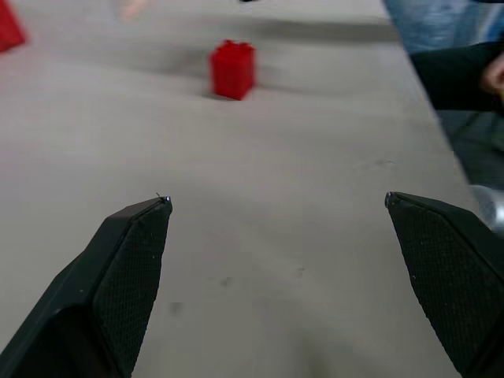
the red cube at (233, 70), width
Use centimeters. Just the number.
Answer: 4.3
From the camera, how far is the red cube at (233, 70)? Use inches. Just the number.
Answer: 10.5
